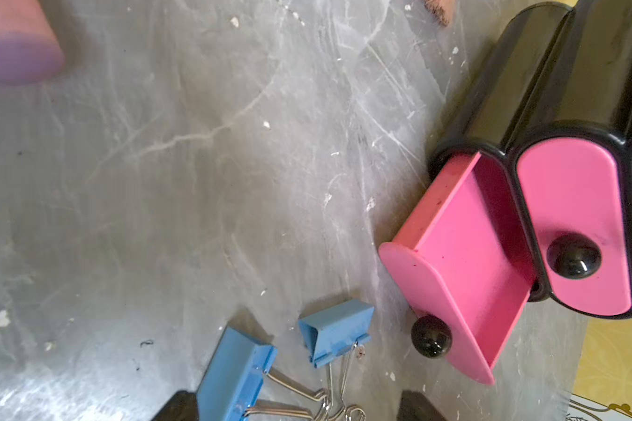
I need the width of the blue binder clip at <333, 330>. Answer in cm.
My estimate is 3.0 cm.
